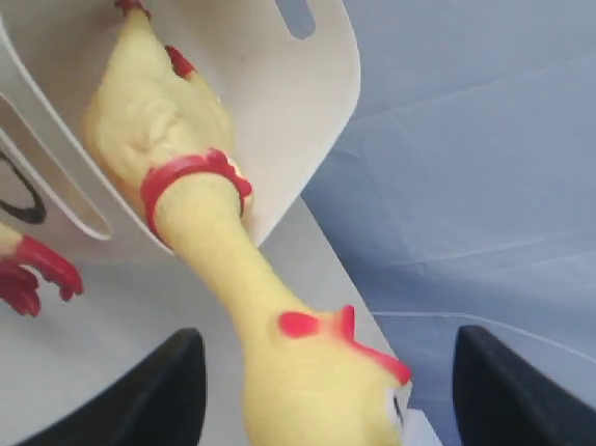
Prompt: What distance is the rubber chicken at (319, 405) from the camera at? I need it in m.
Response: about 0.157 m

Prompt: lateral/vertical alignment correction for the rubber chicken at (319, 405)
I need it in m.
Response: 0.003 m to the left; 0.034 m down

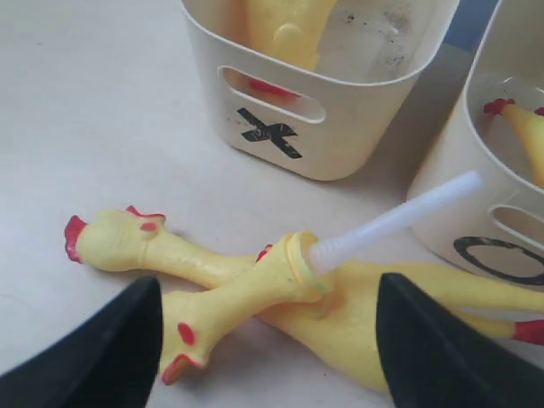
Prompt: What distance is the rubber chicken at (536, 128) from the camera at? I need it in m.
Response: about 0.318 m

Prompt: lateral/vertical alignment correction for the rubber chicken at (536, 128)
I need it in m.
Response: 0.192 m to the right; 0.000 m up

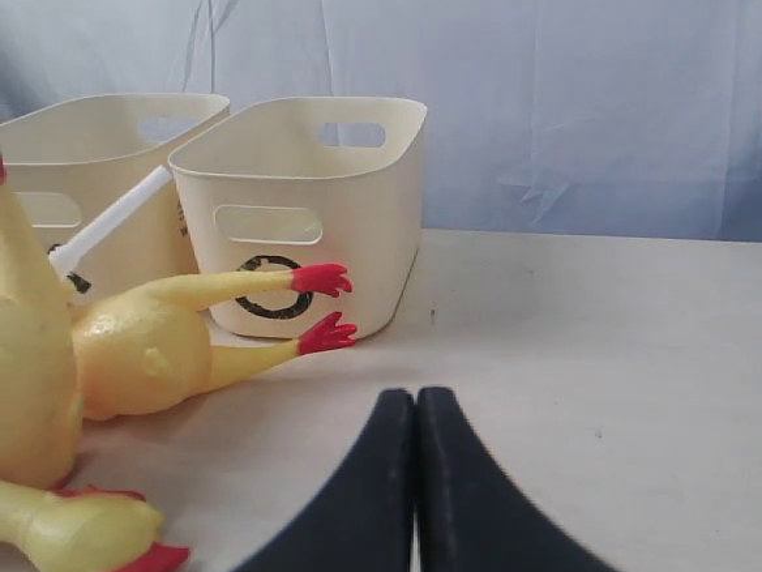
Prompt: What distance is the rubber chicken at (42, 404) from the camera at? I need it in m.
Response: about 0.346 m

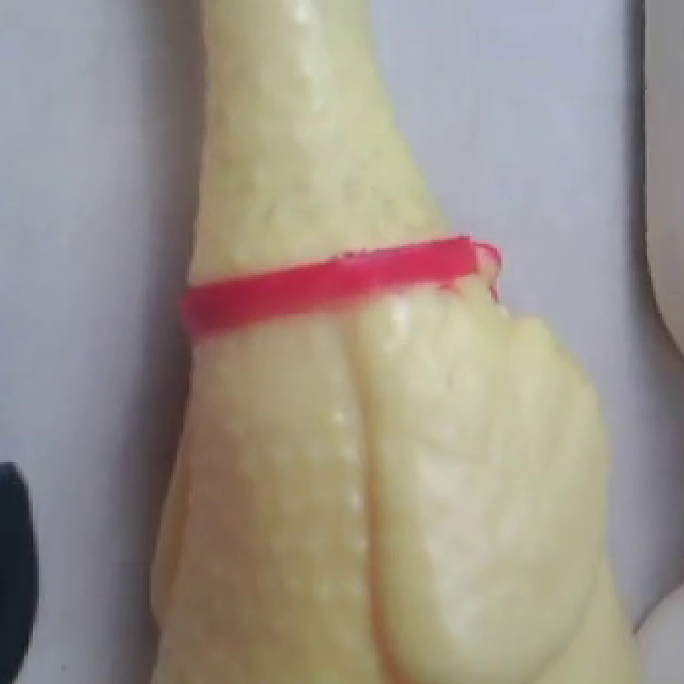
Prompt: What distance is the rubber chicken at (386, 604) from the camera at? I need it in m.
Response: about 0.113 m

